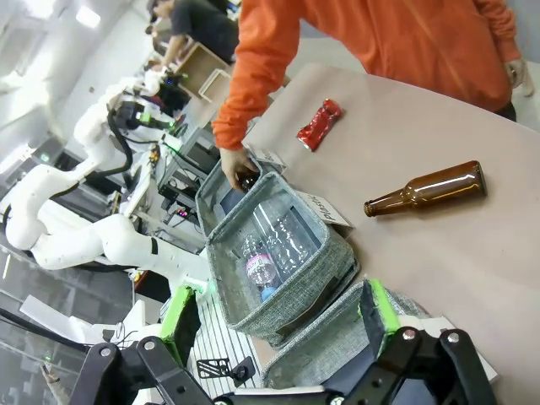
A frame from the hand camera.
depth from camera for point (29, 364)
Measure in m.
roughly 2.21 meters
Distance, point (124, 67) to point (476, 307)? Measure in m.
roughly 5.74 meters
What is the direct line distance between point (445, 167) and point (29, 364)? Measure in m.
roughly 3.78 meters
